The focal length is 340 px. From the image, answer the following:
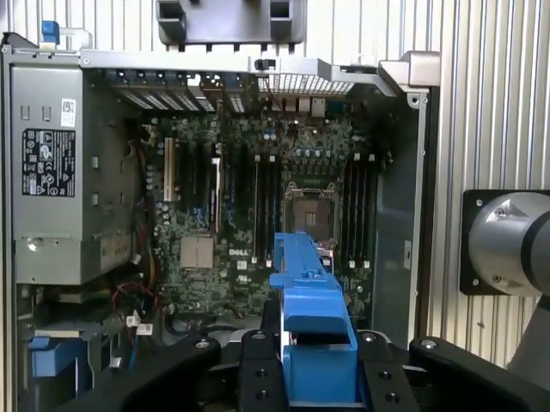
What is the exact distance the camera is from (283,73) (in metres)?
0.325

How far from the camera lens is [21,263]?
33.1 cm

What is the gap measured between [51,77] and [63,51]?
0.027 m

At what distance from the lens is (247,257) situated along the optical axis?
483 millimetres

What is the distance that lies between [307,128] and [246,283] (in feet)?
0.773

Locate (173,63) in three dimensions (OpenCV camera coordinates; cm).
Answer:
(-9.6, -13.9, 32.0)

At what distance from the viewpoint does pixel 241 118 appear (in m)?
0.474

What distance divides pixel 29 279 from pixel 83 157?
0.433ft

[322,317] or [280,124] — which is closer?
[322,317]

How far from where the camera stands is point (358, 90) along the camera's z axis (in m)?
0.402

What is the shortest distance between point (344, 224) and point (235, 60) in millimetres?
266

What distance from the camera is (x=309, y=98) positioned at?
443 mm

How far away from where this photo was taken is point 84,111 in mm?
329

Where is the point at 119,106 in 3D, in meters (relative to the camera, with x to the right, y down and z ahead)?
(-0.183, -0.123, 0.401)

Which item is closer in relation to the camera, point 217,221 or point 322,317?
point 322,317

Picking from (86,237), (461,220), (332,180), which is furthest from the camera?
(461,220)

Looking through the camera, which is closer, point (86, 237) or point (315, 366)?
point (315, 366)

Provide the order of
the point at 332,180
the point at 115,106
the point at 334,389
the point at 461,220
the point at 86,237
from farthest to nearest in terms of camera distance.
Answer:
the point at 461,220, the point at 332,180, the point at 115,106, the point at 86,237, the point at 334,389

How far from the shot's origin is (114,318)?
410mm

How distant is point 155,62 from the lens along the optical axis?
0.319 m

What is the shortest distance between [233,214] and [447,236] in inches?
12.96

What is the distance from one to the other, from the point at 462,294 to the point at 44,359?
0.561 meters

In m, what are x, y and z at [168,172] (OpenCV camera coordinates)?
(-0.145, -0.052, 0.465)
